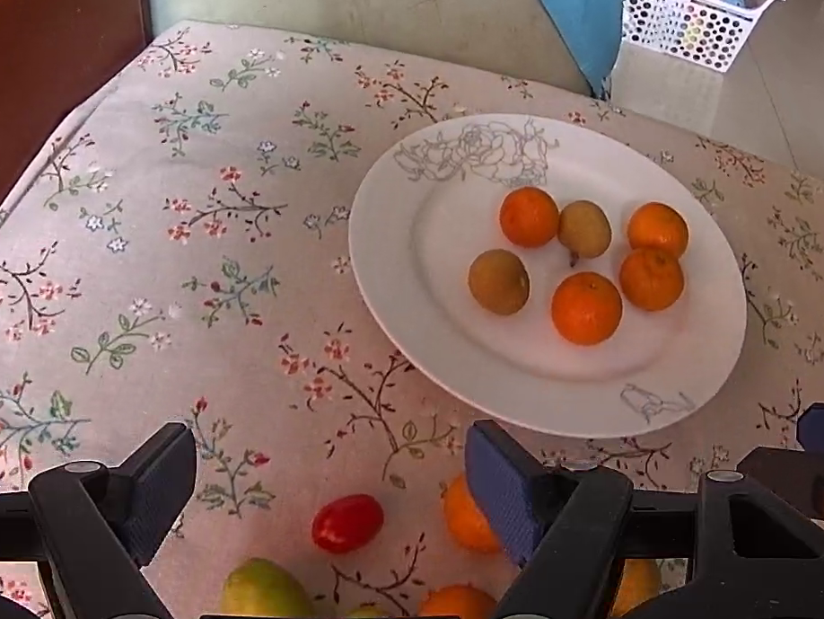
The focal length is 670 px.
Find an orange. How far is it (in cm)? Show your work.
Position in the image: (588, 307)
Edge pixels: (587, 271), (587, 345)
Apparent size = 345 − 271 = 74 px
Physical size ≈ 3.2 cm
Depth = focal length × physical size / apparent size = 670 × 3.2 / 74 = 29.0 cm
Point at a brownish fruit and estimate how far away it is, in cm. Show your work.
Position in the image: (498, 279)
Edge pixels: (476, 258), (524, 305)
Apparent size = √((524 − 476)² + (305 − 258)²) = 67 px
Physical size ≈ 3.0 cm
Depth = focal length × physical size / apparent size = 670 × 3.0 / 67 = 30.0 cm
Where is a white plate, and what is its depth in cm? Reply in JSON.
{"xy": [423, 215], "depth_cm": 33.1}
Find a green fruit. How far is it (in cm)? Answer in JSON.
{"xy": [258, 588], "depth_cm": 19.6}
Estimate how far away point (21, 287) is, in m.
0.296
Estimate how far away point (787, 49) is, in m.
1.397
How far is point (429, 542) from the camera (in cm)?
23.2
